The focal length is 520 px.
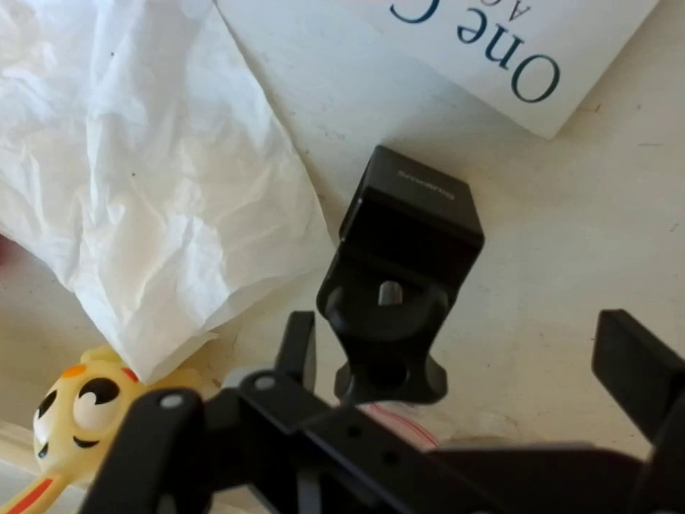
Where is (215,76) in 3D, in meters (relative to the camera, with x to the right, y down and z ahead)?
(-0.056, -0.080, 0.234)

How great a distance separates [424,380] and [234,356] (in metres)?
0.178

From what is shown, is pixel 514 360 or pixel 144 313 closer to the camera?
pixel 144 313

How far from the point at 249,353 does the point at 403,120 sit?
0.156 m

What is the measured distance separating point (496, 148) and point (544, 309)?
9.0cm

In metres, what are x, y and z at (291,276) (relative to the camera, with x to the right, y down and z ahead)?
(-0.022, 0.009, 0.232)

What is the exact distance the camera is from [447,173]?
24.2 cm

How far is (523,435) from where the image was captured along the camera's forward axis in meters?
0.307

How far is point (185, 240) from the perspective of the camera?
0.222 m

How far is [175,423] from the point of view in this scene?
3.97 inches

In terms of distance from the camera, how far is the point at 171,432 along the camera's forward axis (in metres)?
0.098

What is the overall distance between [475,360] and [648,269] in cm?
9.8

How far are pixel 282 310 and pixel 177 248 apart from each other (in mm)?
79

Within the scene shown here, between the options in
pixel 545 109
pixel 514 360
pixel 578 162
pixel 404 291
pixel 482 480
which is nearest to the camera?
pixel 482 480

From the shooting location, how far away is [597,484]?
8.5 centimetres

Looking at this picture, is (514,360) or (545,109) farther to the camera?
(514,360)

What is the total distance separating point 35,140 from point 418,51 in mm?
174

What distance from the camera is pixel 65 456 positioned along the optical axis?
0.212 meters

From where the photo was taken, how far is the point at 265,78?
23.3cm

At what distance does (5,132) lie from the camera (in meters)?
0.240

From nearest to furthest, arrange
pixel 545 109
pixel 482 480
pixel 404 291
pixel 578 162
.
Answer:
pixel 482 480 < pixel 404 291 < pixel 545 109 < pixel 578 162

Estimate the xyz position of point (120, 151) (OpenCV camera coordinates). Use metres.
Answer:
(-0.099, -0.047, 0.237)
